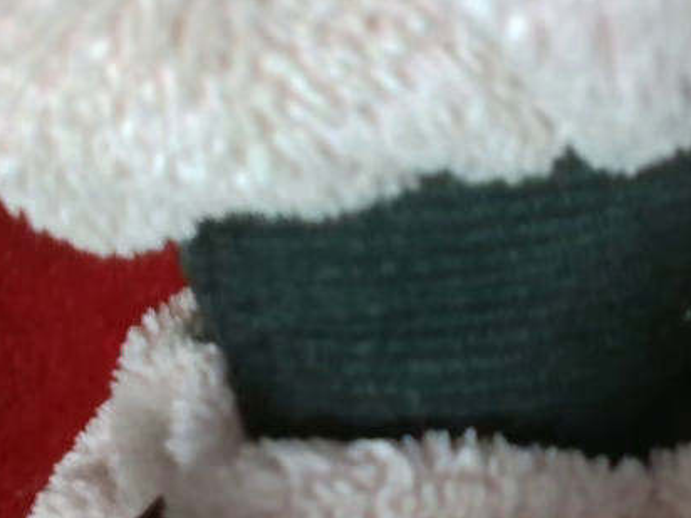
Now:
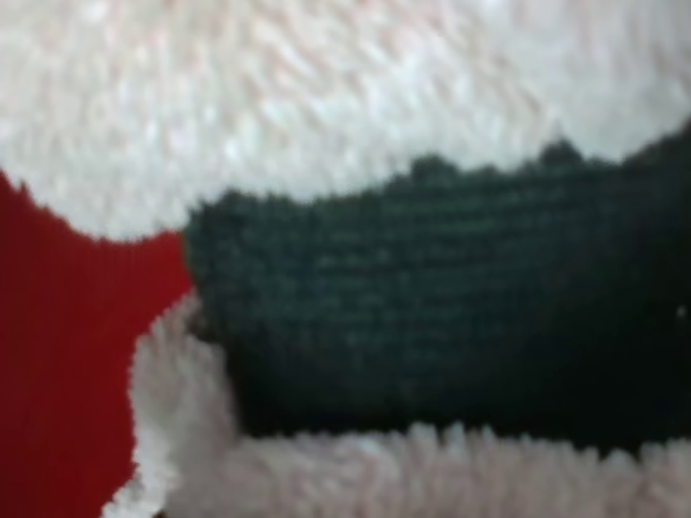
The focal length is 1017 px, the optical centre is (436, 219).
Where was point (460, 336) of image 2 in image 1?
moved
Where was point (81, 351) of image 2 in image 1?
out of view
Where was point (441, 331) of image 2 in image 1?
moved
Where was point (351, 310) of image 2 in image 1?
moved
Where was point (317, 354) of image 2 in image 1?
moved
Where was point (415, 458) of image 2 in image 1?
moved
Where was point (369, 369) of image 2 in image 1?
moved
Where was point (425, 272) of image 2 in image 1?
moved
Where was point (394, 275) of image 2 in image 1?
moved
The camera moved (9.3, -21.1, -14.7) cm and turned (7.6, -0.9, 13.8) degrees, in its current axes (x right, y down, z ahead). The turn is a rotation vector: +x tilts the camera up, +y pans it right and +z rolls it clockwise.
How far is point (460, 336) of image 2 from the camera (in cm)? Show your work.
Match in image 1: it moved, so can't triangulate
Depth by eye ≈ 7.7 cm
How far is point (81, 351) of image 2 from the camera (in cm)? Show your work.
Match in image 1: out of view, so can't triangulate
Depth by eye ≈ 26.8 cm
